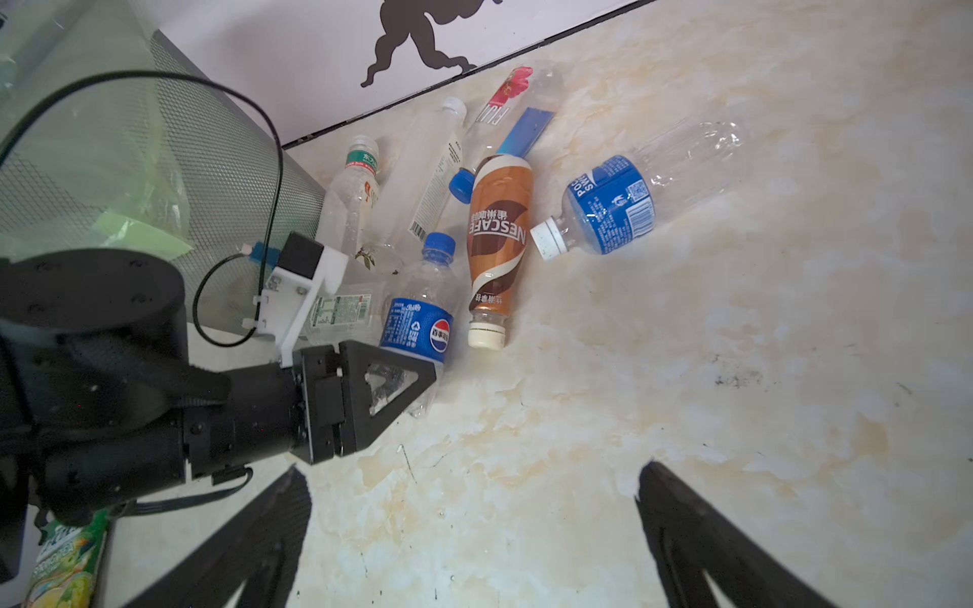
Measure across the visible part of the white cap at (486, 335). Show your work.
True span ≈ 3.2 cm
Edges: (468, 333), (505, 338)
Apparent span = √((505 − 468)² + (338 − 333)²) = 37 px
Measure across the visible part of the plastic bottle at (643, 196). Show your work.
True span ≈ 5.4 cm
Edges: (622, 155), (656, 222)
Apparent span = √((656 − 622)² + (222 − 155)²) = 75 px
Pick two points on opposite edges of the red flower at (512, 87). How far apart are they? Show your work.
True span ≈ 5.1 cm
Edges: (498, 106), (530, 67)
Apparent span = √((530 − 498)² + (106 − 67)²) = 50 px
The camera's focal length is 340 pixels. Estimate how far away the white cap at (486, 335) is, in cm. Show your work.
Distance = focal length × true span ÷ apparent span = 340 × 3.2 ÷ 37 = 29.4 cm
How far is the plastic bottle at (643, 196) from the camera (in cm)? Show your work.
Distance = focal length × true span ÷ apparent span = 340 × 5.4 ÷ 75 = 24.5 cm
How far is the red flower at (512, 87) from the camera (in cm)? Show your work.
Distance = focal length × true span ÷ apparent span = 340 × 5.1 ÷ 50 = 34.7 cm
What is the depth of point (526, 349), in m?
0.297
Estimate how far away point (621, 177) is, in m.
0.251
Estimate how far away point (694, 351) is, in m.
0.245
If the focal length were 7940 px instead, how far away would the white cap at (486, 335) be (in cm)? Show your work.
Distance = focal length × true span ÷ apparent span = 7940 × 3.2 ÷ 37 = 686.7 cm
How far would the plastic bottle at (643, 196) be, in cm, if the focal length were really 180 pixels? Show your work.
Distance = focal length × true span ÷ apparent span = 180 × 5.4 ÷ 75 = 13.0 cm
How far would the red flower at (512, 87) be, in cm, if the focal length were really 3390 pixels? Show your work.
Distance = focal length × true span ÷ apparent span = 3390 × 5.1 ÷ 50 = 345.8 cm
